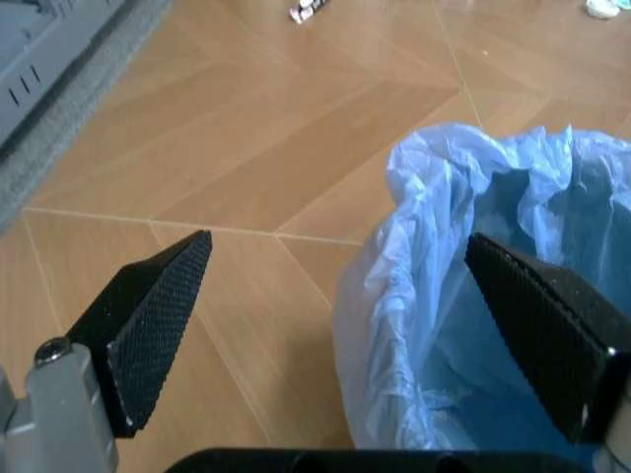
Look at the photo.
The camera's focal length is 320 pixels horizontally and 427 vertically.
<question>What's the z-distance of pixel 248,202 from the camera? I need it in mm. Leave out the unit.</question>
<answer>520</answer>
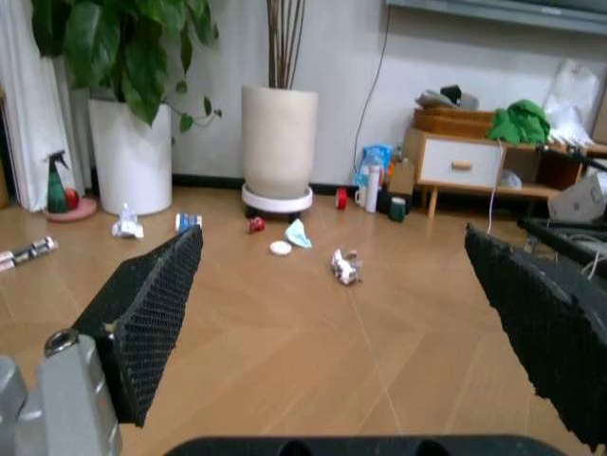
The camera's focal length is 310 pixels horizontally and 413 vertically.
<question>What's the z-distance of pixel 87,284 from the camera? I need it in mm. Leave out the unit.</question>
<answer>1005</answer>
